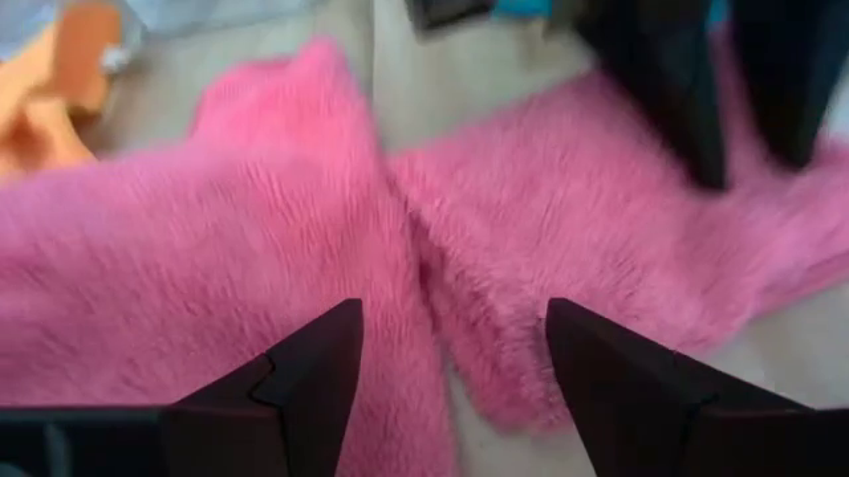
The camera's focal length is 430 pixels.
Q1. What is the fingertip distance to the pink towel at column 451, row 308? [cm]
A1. 1.3 centimeters.

